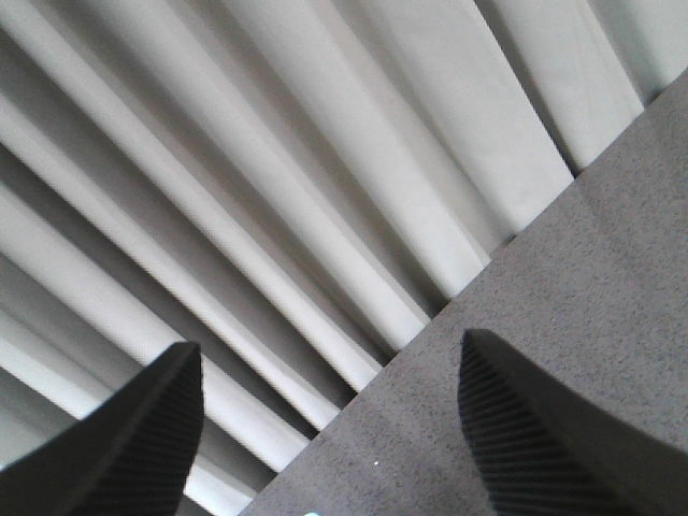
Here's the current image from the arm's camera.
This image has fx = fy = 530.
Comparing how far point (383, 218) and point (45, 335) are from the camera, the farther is point (383, 218).
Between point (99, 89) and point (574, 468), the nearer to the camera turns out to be point (574, 468).
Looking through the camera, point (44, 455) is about 7 cm away.
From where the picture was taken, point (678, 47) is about 72 cm away.
